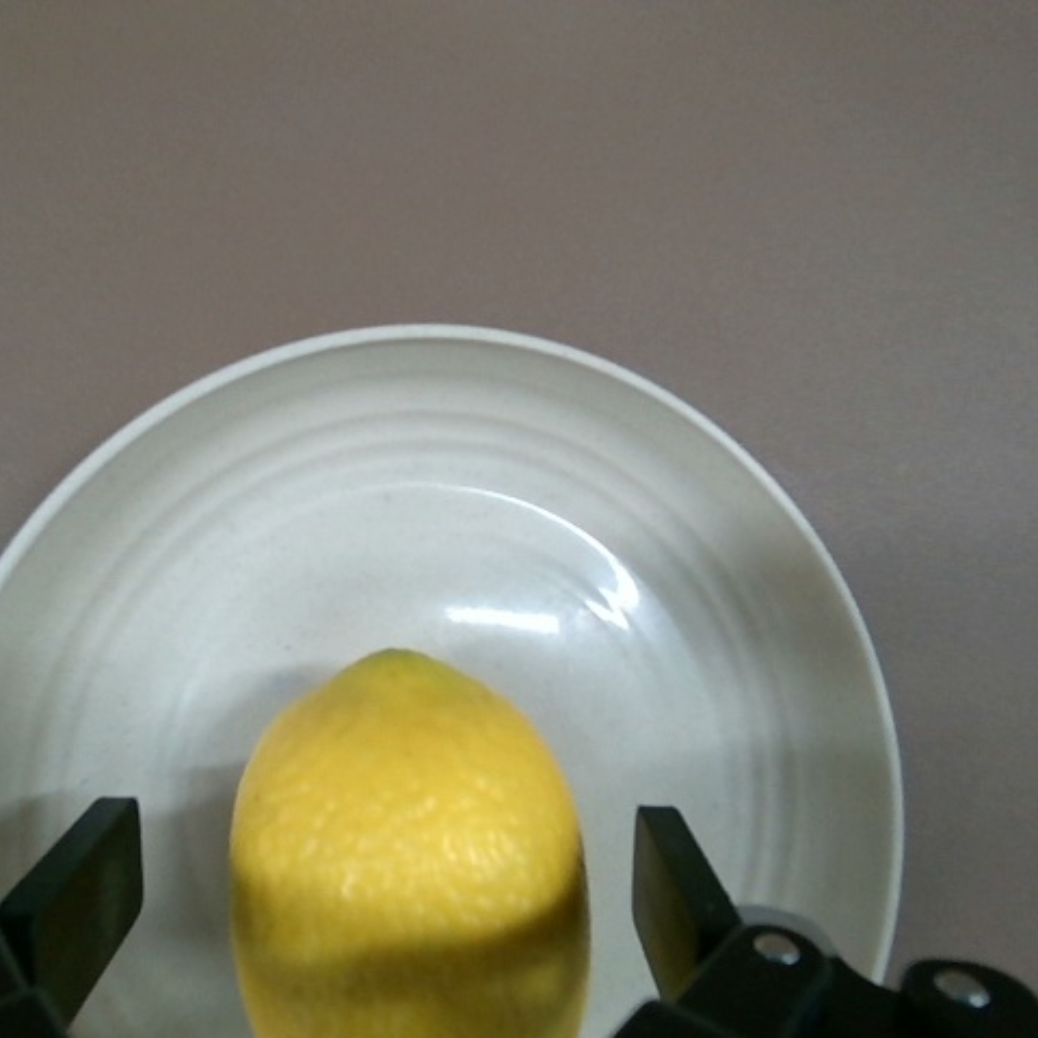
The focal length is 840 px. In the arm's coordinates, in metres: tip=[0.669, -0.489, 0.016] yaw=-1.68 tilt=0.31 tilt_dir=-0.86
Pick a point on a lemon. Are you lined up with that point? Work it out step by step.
Lemon: at (407, 844)
Where the gripper would land: (388, 845)
Error right in the image ≈ -0.004 m
Error up in the image ≈ 0.011 m
Image right, in the arm's axes = (cos(yaw), sin(yaw)) = (cos(-1.68), sin(-1.68)) = (-0.109, -0.994)
Image up, in the arm's axes = (-sin(yaw), cos(yaw)) = (0.994, -0.109)
Move = error right × image right + error up × image up = -0.004 × (-0.109, -0.994) + 0.011 × (0.994, -0.109) = (0.011, 0.003) m
New position = tip + move = (0.669, -0.489) + (0.011, 0.003) = (0.680, -0.486) m
Length of the move = √(0.011² + 0.003²) = 0.011 m
Lined up (within 0.02 m)? 0.011 < 0.02, so yes
